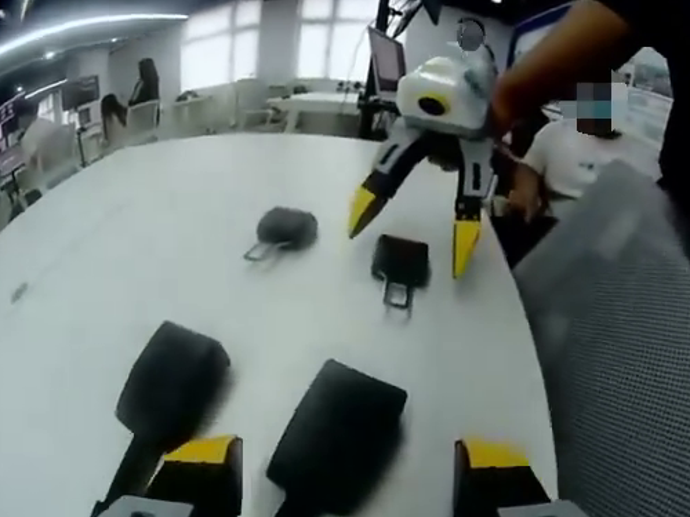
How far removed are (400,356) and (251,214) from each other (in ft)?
0.864

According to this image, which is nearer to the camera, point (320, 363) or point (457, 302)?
point (320, 363)

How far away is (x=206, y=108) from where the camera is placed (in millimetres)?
3701

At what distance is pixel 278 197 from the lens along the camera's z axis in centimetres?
41.0

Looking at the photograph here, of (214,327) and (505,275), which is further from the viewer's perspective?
(505,275)

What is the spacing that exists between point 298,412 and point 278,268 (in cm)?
16.3

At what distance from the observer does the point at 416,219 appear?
38.4 centimetres

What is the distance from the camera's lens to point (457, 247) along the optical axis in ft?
0.788

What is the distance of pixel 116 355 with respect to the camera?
0.173 metres

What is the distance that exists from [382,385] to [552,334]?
0.186 meters

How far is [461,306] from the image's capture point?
0.825ft

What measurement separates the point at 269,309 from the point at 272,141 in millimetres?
609

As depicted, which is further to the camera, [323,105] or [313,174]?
[323,105]

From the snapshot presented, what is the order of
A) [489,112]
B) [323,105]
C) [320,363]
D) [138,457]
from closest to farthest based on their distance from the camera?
1. [138,457]
2. [320,363]
3. [489,112]
4. [323,105]

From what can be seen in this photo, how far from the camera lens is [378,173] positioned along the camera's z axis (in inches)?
10.64

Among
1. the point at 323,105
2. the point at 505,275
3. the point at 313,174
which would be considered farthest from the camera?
the point at 323,105

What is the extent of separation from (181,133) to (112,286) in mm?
4617

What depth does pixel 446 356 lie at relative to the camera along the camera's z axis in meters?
0.204

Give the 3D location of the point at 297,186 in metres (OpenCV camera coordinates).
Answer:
(-0.074, -0.114, 0.446)

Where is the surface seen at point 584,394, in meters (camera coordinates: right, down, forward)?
(0.186, 0.095, 0.149)

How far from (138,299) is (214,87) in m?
4.770

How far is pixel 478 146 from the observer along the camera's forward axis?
9.31 inches

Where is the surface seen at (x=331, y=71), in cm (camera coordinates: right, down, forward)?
(-20.8, -320.9, 422.4)
